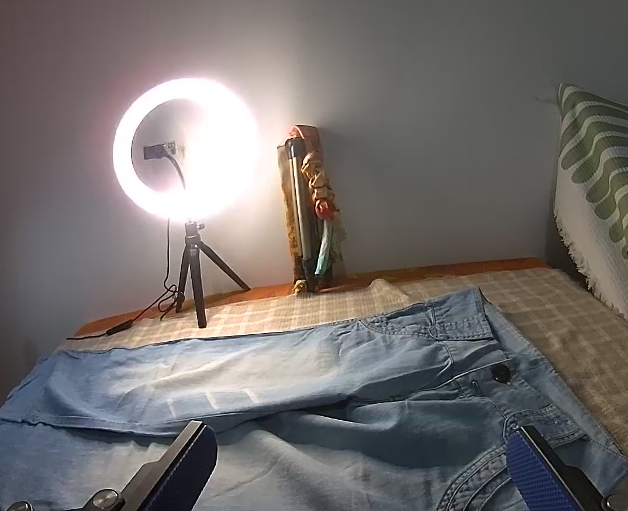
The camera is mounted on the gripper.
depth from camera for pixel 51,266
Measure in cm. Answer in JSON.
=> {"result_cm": 76.7}
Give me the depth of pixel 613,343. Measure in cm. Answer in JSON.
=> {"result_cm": 37.6}
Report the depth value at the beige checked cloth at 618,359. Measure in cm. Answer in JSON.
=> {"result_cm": 34.2}
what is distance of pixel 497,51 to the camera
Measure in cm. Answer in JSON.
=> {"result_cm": 59.6}
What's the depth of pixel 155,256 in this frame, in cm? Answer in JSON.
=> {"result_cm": 75.4}
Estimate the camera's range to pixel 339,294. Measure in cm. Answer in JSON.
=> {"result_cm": 67.0}
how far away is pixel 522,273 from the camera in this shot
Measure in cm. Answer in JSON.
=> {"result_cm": 64.1}
